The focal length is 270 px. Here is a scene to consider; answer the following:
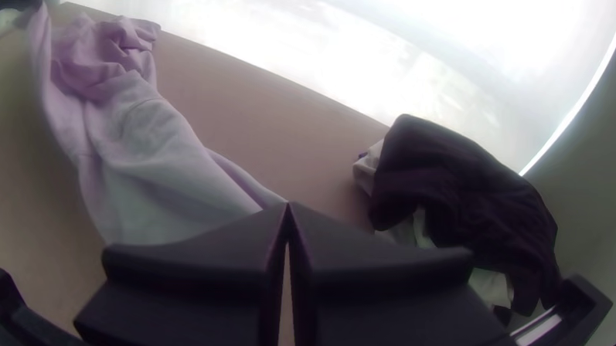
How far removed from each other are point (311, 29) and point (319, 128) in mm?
301

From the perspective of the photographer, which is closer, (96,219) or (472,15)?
(96,219)

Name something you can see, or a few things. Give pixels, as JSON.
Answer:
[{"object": "t-shirt", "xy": [150, 163]}]

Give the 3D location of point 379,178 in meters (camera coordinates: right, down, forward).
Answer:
(0.082, 0.008, 0.297)

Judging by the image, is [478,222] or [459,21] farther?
[459,21]

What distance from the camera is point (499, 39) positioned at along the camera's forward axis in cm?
42.7

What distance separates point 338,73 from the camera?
24.44 inches

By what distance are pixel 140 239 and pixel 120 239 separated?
23 millimetres

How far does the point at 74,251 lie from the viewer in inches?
7.06

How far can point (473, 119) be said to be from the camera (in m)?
0.583

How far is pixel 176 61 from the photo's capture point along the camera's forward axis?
409mm

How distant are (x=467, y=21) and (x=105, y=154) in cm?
67.1

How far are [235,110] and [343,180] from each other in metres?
0.191

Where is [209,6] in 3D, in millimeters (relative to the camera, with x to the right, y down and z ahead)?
(-259, -439, 570)

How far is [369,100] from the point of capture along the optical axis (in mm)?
644

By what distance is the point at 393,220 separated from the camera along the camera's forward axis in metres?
0.276

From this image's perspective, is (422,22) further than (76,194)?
Yes

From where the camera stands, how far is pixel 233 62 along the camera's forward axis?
46.4cm
